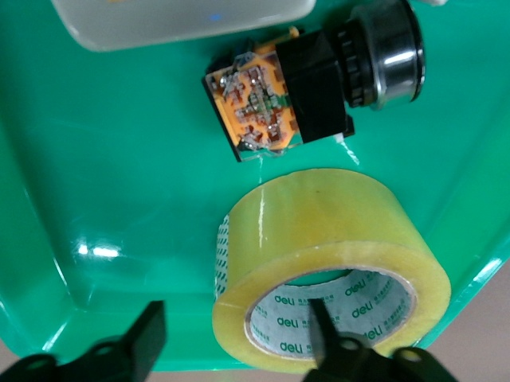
Q: Left/right offset of the green tray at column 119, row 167 with respect to the end effector, in metres?
A: 0.052 meters left
Q: Fingertips: closer than 0.2 meters to the tape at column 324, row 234?
A: Yep
Q: Quick one: in the hand's frame, is the green tray up or down from the tool line, and how far, in metres?
A: 0.076 meters up
